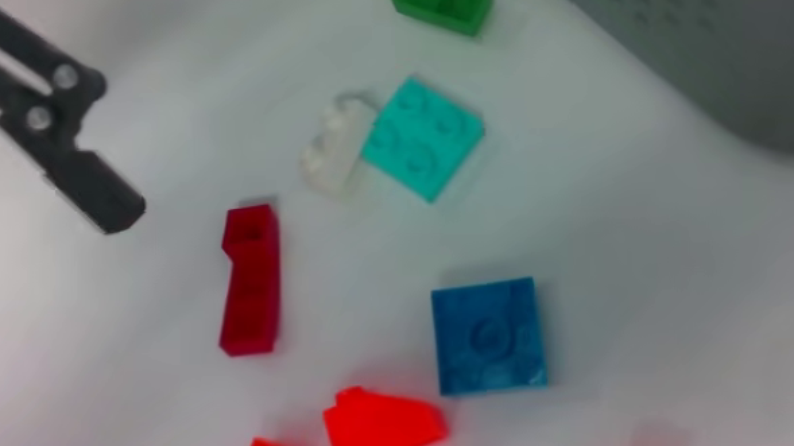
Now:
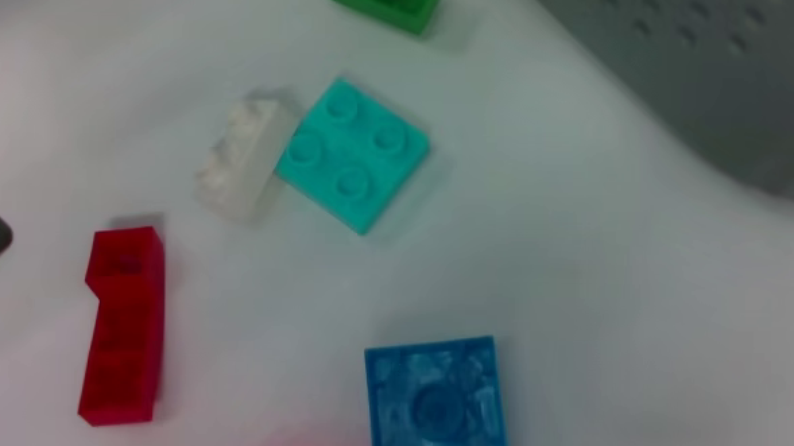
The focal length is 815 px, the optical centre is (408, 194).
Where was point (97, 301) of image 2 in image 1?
[231, 262]
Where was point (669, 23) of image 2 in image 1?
[654, 16]
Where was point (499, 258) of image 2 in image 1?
[542, 217]
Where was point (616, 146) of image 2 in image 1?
[642, 119]
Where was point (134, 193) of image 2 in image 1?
[254, 179]
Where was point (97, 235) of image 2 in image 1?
[229, 212]
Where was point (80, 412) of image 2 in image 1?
[220, 346]
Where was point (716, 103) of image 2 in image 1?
[702, 77]
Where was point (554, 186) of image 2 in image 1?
[589, 156]
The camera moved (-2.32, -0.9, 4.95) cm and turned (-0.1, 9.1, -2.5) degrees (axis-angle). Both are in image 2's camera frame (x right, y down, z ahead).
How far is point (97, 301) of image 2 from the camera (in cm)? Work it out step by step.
In image 1: (231, 262)
Lens distortion: small
Corrected for the turn = (231, 262) rotated by (0.1, -9.1, 2.5) degrees = (86, 253)
Disparity in y = 253 − 301 = -48 px
Pixels from centre = 253 − 194 = 59 px
Depth = (focal length × move down − pixels from centre × move ahead) / disparity = (815 × (-0.9) − 59 × 4.95) / (-48) = (-733.5 − 292.05) / (-48) = -1025.55 / (-48) = 21.4 cm
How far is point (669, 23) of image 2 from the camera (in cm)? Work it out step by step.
In image 1: (654, 16)
Lens distortion: small
Corrected for the turn = (654, 16) rotated by (0.1, -9.1, 2.5) degrees = (525, 28)
Disparity in x = 525 − 669 = -144 px
Pixels from centre = 525 − 408 = 117 px
Depth = (focal length × move right − pixels from centre × move ahead) / disparity = (815 × (-2.32) − 117 × 4.95) / (-144) = (-1890.8 − 579.15) / (-144) = -2469.95 / (-144) = 17.2 cm
